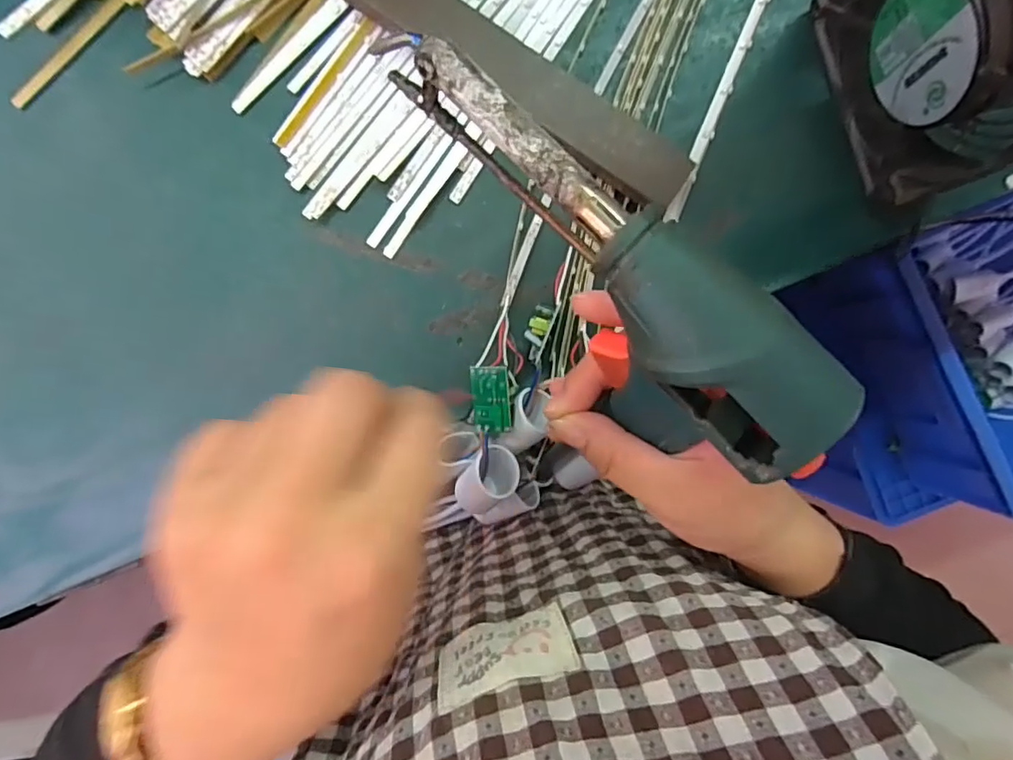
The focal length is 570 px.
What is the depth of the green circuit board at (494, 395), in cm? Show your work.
Edge pixels: (490, 366), (493, 434)
Real size ≈ 3.6 cm
Size in the image = √((493 − 490)² + (434 − 366)²) = 68 px
Depth = focal length × real size ÷ size in the image = 570 × 3.6 ÷ 68 = 30.2 cm
